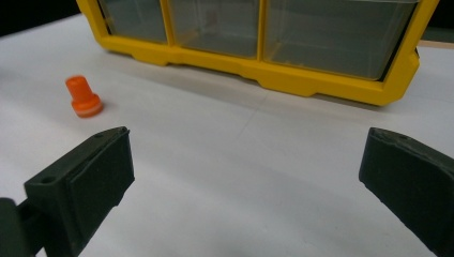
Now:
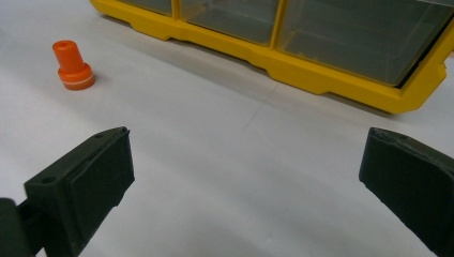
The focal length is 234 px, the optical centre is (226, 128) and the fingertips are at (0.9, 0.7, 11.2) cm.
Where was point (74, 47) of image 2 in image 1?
[84, 81]
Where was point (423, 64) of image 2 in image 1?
[396, 56]
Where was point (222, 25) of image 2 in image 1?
[213, 45]
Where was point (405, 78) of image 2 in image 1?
[384, 71]
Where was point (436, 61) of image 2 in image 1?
[406, 52]
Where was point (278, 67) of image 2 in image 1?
[268, 77]
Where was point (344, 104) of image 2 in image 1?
[333, 102]
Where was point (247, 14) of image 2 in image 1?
[236, 33]
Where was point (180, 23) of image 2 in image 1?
[175, 48]
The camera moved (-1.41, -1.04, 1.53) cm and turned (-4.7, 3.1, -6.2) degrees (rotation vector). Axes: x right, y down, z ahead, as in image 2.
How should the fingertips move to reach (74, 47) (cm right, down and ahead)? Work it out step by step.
Same point in image 1: (84, 81)
Lens distortion: small
Corrected for the turn = (84, 81) rotated by (4.7, -3.1, 6.2) degrees = (70, 42)
Parallax in y = 42 − 47 = -5 px, too small to triangulate
Depth by eye ≈ 19.1 cm
Right of the camera ≈ -12.6 cm
Down from the camera ≈ -6.7 cm
Offset = (right, down, depth) − fingertips = (-12.6, -6.7, 19.1) − (0.9, 0.7, 11.2) = (-13.5, -7.4, 7.9) cm
Is that point where the fingertips would close? no
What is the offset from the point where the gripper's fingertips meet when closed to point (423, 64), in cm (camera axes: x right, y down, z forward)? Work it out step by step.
Same point in image 1: (396, 56)
Lens distortion: small
Corrected for the turn = (396, 56) rotated by (4.7, -3.1, 6.2) degrees = (389, 56)
Parallax in x = 389 − 423 = -34 px
Pixels from centre = 389 − 226 = 163 px
Depth = (focal length × move right − pixels from centre × move ahead) / parallax = (234 × (-1.41) − 163 × 1.53) / (-34) = (-329.94 − 249.39) / (-34) = -579.33 / (-34) = 17.0 cm
Right of the camera ≈ 14.5 cm
Down from the camera ≈ -4.7 cm
Offset = (right, down, depth) − fingertips = (14.5, -4.7, 17.0) − (0.9, 0.7, 11.2) = (13.6, -5.4, 5.8) cm
Is that point where the fingertips would close? no
